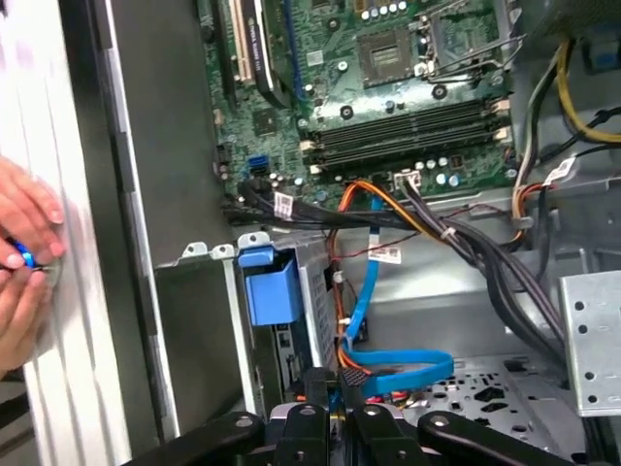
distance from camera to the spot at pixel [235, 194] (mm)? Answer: 346
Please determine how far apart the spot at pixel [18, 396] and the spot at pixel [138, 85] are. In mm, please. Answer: 881
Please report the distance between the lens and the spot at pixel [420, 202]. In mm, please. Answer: 266
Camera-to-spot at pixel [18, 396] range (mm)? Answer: 801
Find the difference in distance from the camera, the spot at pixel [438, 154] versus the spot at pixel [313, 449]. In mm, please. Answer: 212
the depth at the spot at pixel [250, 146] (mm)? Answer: 344
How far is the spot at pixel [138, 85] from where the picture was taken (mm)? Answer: 220
